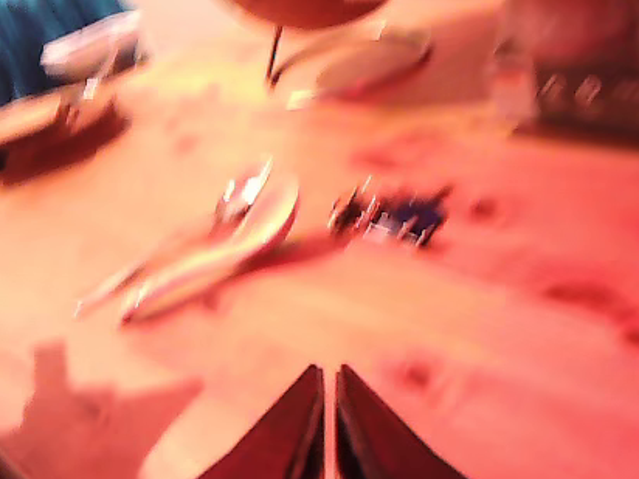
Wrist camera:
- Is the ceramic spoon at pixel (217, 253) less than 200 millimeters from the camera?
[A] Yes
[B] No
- B
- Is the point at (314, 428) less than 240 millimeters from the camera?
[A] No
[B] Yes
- B
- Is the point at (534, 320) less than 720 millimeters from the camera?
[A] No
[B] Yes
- B
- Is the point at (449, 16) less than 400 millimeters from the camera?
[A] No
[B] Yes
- A
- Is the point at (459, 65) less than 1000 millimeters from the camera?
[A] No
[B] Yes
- B
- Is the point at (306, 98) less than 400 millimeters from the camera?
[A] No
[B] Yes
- A
